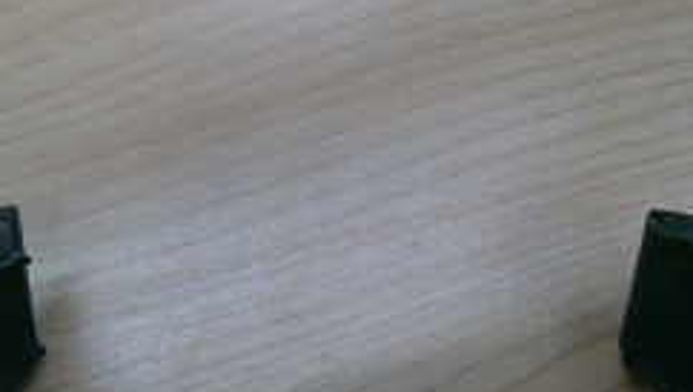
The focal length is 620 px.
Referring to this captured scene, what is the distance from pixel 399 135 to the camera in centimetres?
12.6

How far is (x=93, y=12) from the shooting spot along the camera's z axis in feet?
0.43

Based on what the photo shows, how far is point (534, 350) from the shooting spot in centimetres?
11.2

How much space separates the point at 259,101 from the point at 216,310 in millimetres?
44

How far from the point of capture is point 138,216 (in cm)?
11.5

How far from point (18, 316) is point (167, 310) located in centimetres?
2.5

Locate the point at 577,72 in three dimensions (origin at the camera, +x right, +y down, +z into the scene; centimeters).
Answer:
(4.6, -2.5, 13.4)

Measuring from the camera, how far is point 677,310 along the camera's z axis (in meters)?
0.09

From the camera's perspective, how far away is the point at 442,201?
0.398 feet

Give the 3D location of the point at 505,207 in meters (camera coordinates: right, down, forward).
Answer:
(0.029, 0.002, 0.122)

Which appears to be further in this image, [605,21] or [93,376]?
[605,21]

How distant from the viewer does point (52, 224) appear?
0.11 m

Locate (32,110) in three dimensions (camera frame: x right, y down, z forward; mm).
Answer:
(-64, -18, 121)

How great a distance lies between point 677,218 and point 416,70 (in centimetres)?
5.7

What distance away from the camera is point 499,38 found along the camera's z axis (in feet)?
0.45

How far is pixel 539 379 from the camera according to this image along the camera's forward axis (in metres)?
0.11

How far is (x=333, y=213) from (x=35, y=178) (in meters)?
0.06

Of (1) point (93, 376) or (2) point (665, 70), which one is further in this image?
(2) point (665, 70)

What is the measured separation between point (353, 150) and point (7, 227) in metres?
0.07

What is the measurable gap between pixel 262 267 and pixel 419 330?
0.03 meters
